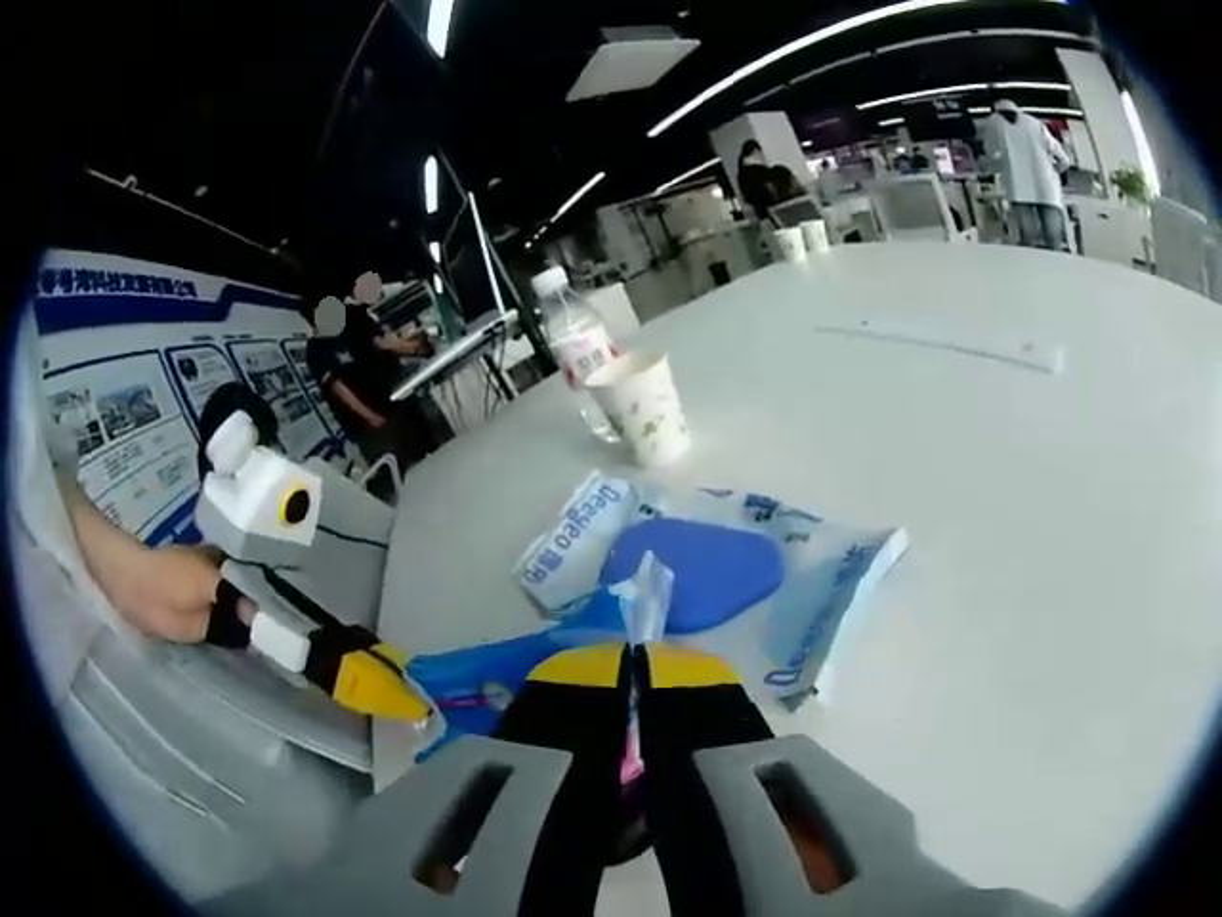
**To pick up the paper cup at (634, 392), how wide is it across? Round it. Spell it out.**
Five centimetres

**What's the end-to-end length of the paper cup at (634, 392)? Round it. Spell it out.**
Ten centimetres

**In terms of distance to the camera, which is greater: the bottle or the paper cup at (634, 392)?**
The bottle

